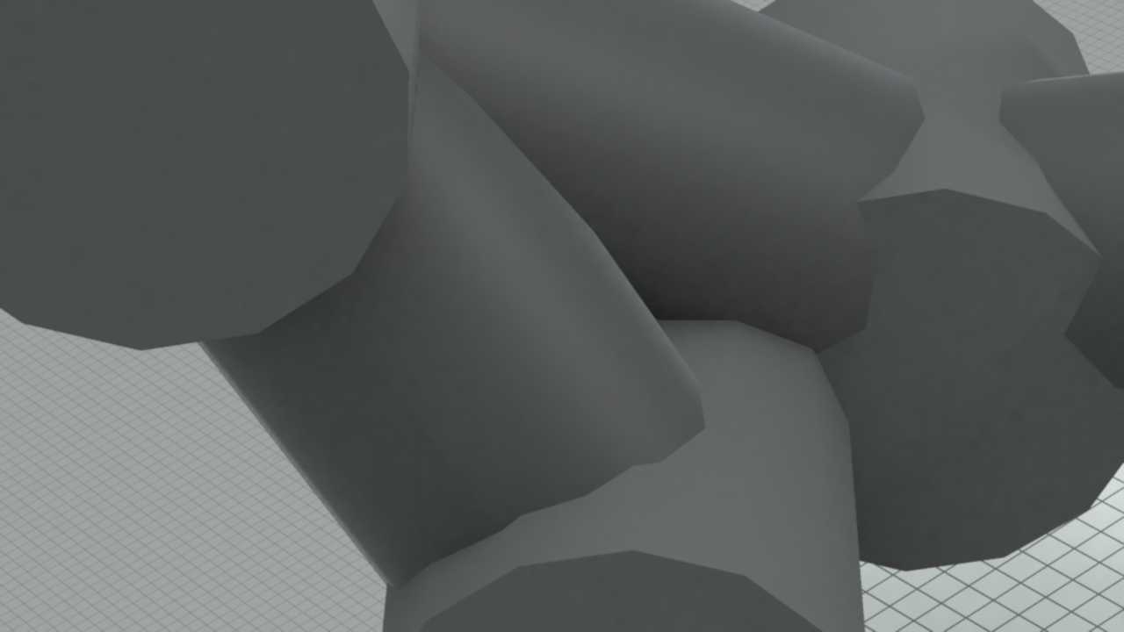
The nearer to the camera, of the spot at column 67, row 338 and the spot at column 352, row 319, is the spot at column 352, row 319.
The distance between the lens and the spot at column 984, row 463 is 87.4 centimeters.
The spot at column 834, row 91 sits 84.0 centimeters from the camera.
